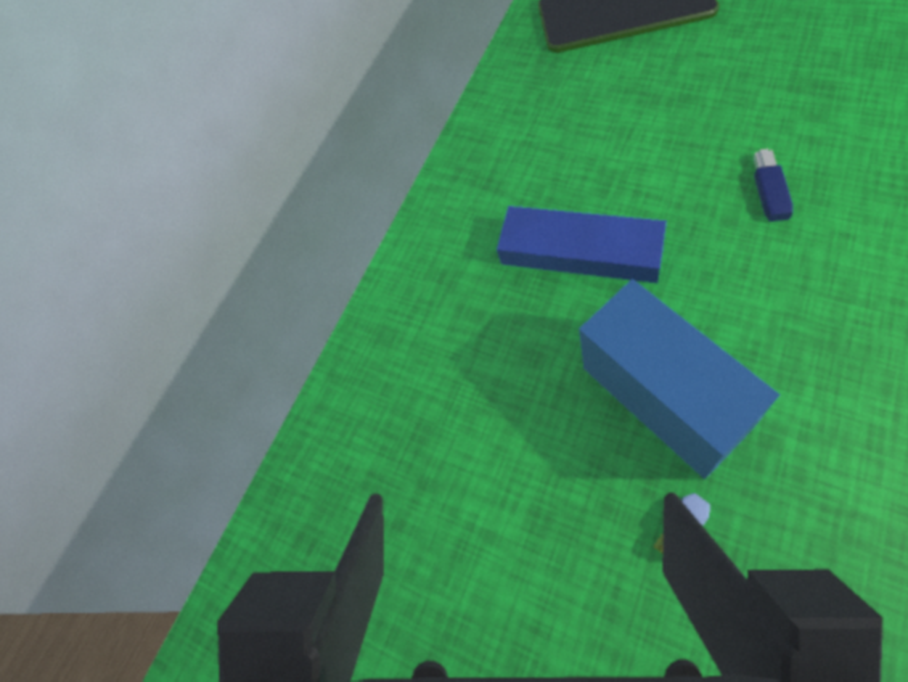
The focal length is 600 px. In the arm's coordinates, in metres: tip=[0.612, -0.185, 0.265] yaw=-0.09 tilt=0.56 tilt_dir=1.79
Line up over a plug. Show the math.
Plug: pixel (772, 187)
Where the gripper would land: (574, 575)
Offset right in the picture ≈ 0.155 m
Offset up in the picture ≈ 0.243 m
Picture right, in the arm's axes = (cos(yaw), sin(yaw)) = (cos(-0.09), sin(-0.09)) = (0.996, -0.090)
Picture up, in the arm's axes = (-sin(yaw), cos(yaw)) = (0.090, 0.996)
Move = offset right × picture right + offset up × picture up = 0.155 × (0.996, -0.090) + 0.243 × (0.090, 0.996) = (0.176, 0.228) m
Goal = tip + move = (0.612, -0.185) + (0.176, 0.228) = (0.788, 0.043) m
Distance to move = √(0.176² + 0.228²) = 0.288 m
Lined up already (within 0.02 m)? 0.288 ≥ 0.02, so no
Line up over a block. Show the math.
Block: pixel (672, 377)
Where the gripper would land: (574, 575)
Offset right in the picture ≈ 0.061 m
Offset up in the picture ≈ 0.091 m
Picture right, in the arm's axes = (cos(yaw), sin(yaw)) = (cos(-0.09), sin(-0.09)) = (0.996, -0.090)
Picture up, in the arm's axes = (-sin(yaw), cos(yaw)) = (0.090, 0.996)
Move = offset right × picture right + offset up × picture up = 0.061 × (0.996, -0.090) + 0.091 × (0.090, 0.996) = (0.069, 0.085) m
Goal = tip + move = (0.612, -0.185) + (0.069, 0.085) = (0.681, -0.100) m
Distance to move = √(0.069² + 0.085²) = 0.109 m
Lined up already (within 0.02 m)? 0.109 ≥ 0.02, so no
